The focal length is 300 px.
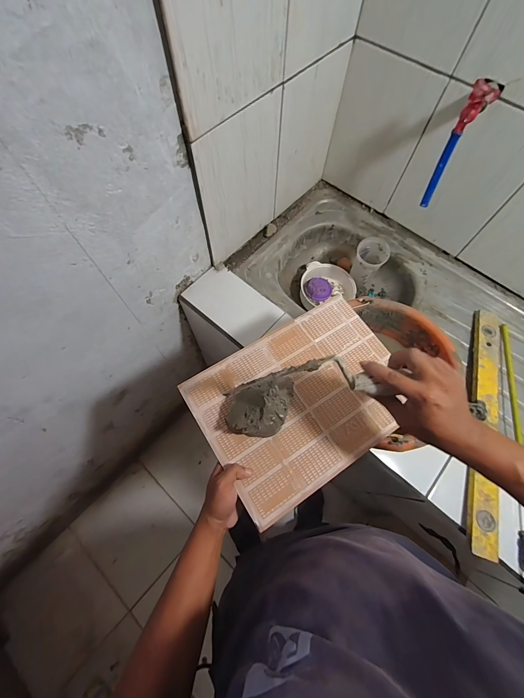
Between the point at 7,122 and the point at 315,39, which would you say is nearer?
the point at 7,122

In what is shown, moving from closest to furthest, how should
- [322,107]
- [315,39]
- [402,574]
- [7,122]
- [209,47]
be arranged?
[402,574] → [7,122] → [209,47] → [315,39] → [322,107]

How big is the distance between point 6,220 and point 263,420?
450 millimetres

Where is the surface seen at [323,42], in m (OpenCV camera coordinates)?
(0.127, -0.635, 0.624)

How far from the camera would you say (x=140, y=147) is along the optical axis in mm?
491

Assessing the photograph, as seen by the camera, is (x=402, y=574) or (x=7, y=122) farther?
(x=7, y=122)

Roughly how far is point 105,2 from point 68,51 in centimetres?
7.0

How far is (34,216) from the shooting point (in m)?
0.44

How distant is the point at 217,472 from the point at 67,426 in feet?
2.05

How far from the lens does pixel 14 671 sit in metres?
1.06

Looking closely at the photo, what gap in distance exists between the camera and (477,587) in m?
0.88

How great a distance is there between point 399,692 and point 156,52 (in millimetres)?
715

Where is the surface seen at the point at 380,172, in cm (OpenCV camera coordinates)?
(34.5, -51.5, 88.1)

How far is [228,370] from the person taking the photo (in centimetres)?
51.1

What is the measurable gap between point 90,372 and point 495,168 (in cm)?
108.4

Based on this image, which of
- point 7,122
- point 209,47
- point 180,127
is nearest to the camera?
point 7,122

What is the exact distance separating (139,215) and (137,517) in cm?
120.6

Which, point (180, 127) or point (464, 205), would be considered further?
point (464, 205)

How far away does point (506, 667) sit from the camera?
198 millimetres

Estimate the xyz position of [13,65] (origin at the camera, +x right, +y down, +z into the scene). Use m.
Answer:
(-0.268, -0.307, 0.325)

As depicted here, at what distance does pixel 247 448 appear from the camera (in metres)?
0.46

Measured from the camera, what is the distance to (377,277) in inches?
39.15

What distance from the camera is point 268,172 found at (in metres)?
0.77
